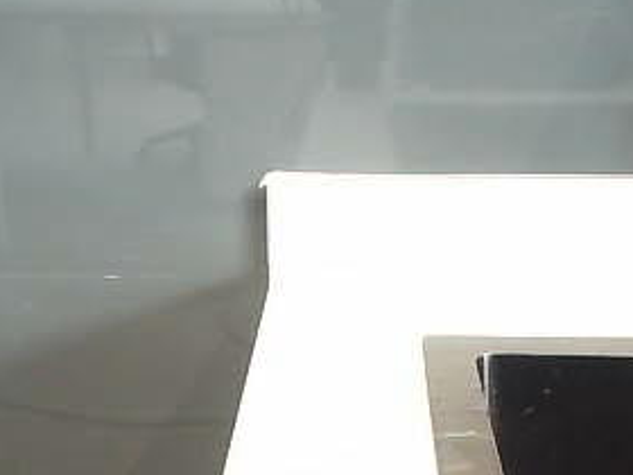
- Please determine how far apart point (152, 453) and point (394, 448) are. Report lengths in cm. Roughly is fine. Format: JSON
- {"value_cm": 32}
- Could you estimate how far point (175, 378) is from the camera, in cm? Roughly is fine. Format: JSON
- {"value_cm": 67}
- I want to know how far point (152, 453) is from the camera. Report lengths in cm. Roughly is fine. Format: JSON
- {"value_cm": 69}
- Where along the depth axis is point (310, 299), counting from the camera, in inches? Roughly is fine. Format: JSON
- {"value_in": 23}
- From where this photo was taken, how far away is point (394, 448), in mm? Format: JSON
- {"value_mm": 404}
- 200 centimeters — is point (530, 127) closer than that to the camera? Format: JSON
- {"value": true}
